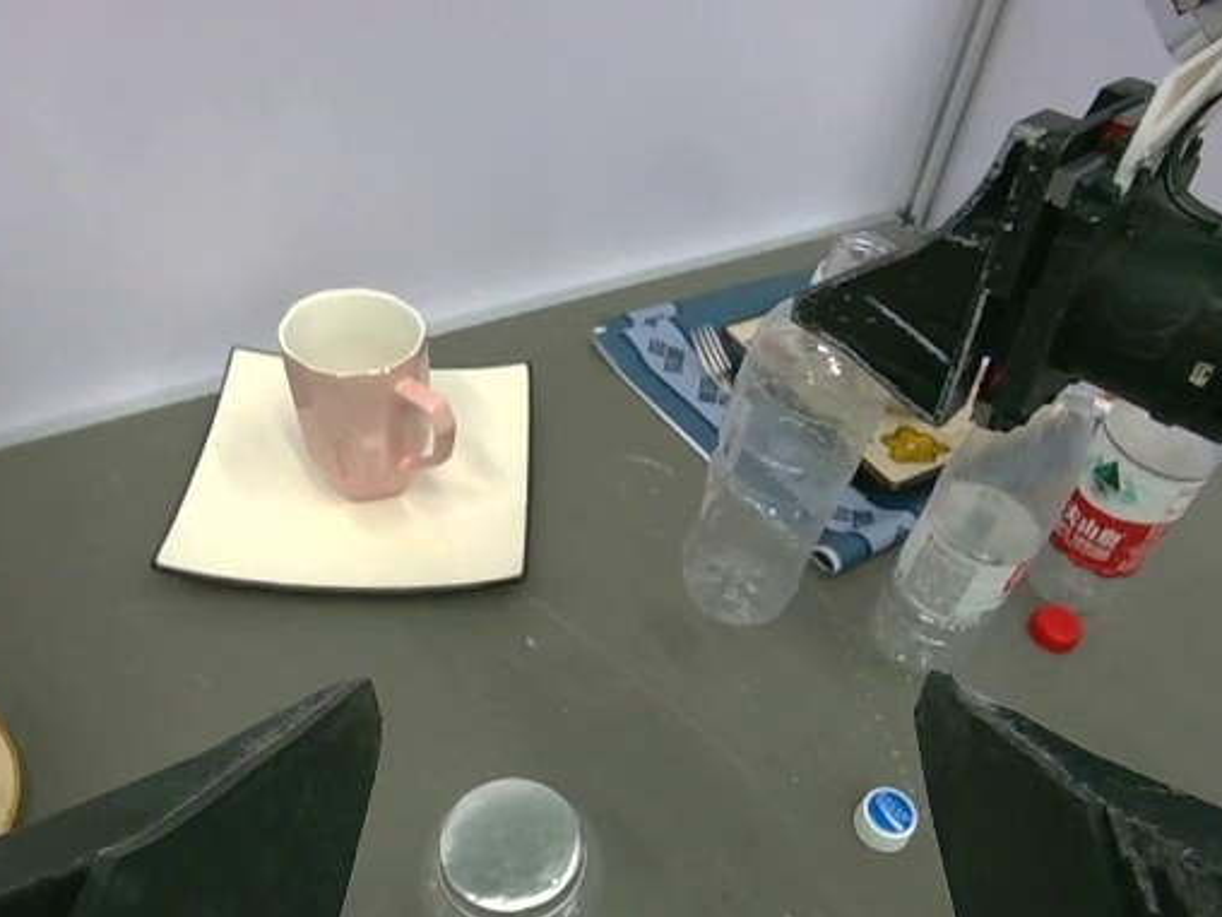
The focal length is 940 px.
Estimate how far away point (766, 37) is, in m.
0.77
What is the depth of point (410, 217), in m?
0.70
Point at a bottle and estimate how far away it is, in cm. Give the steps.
Pixel: (1001, 492)
Opposite edges: (933, 493), (1037, 549)
Apparent span = √((1037 − 933)² + (549 − 493)²) = 118 px
Real span ≈ 6.0 cm
Depth = focal length × real span ÷ apparent span = 940 × 6.0 ÷ 118 = 47.8 cm
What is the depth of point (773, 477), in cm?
43.2
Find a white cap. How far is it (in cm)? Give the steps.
Pixel: (884, 817)
Opposite edges: (855, 819), (917, 819)
Apparent span = 917 − 855 = 62 px
Real span ≈ 3.3 cm
Depth = focal length × real span ÷ apparent span = 940 × 3.3 ÷ 62 = 50.0 cm
